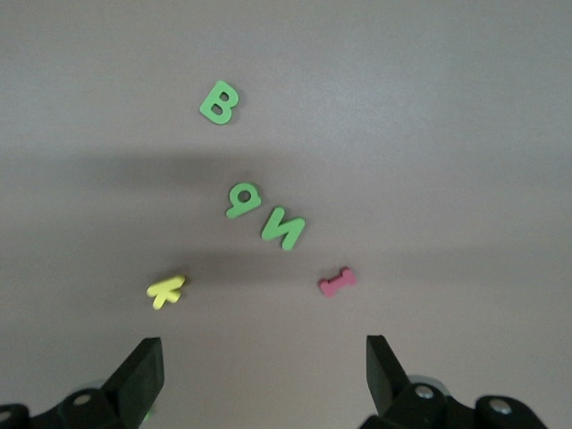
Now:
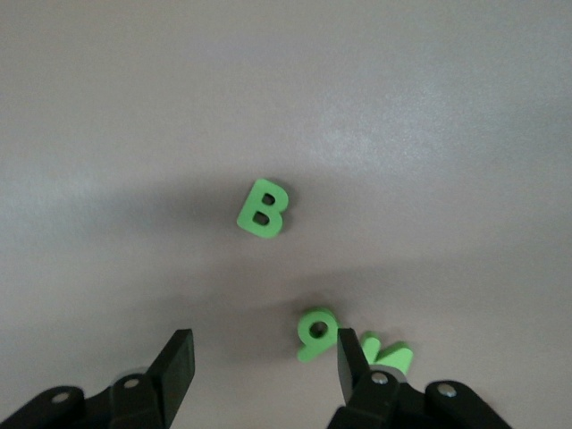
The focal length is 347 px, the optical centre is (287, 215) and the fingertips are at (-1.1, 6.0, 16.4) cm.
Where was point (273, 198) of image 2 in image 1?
[227, 96]
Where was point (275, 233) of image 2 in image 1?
[225, 122]
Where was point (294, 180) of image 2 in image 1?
[246, 86]
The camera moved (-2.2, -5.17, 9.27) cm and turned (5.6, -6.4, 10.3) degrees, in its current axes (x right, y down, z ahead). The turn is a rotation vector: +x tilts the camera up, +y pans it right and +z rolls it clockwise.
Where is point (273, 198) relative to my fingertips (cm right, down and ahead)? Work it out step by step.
In image 1: (227, 96)
Lens distortion: small
Without the rotation = (227, 96) rotated by (-5.6, 6.4, -10.3) degrees = (251, 143)
Disparity in y = 143 − 198 = -55 px
Pixels from centre = 143 − 215 = -72 px
Depth = (focal length × move down − pixels from centre × move ahead) ÷ disparity = (347 × (-5.17) − (-72) × 9.27) ÷ (-55) = (-1793.99 − (-667.44)) ÷ (-55) = -1126.55 ÷ (-55) = 20.5 cm
Right of the camera = (x − centre x) × depth ÷ focal length = (273 − 287) × 20.5 ÷ 347 = -0.8 cm
Down from the camera = (y − centre y) × depth ÷ focal length = (198 − 215) × 20.5 ÷ 347 = -1.0 cm
From the fingertips = (right, down, depth) − fingertips = (-0.8, -1.0, 20.5) − (-1.1, 6.0, 16.4) = (0.3, -7.0, 4.1) cm
If I closed now, would that point be between the fingertips? no
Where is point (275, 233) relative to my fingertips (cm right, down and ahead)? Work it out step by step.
In image 1: (225, 122)
Lens distortion: small
Without the rotation = (225, 122) rotated by (-5.6, 6.4, -10.3) degrees = (253, 167)
Disparity in y = 167 − 233 = -66 px
Pixels from centre = 167 − 215 = -48 px
Depth = (focal length × move down − pixels from centre × move ahead) ÷ disparity = (347 × (-5.17) − (-48) × 9.27) ÷ (-66) = (-1793.99 − (-444.96)) ÷ (-66) = -1349.03 ÷ (-66) = 20.4 cm
Right of the camera = (x − centre x) × depth ÷ focal length = (275 − 287) × 20.4 ÷ 347 = -0.7 cm
Down from the camera = (y − centre y) × depth ÷ focal length = (233 − 215) × 20.4 ÷ 347 = 1.1 cm
From the fingertips = (right, down, depth) − fingertips = (-0.7, 1.1, 20.4) − (-1.1, 6.0, 16.4) = (0.4, -4.9, 4.0) cm
If I closed now, would that point be between the fingertips? no
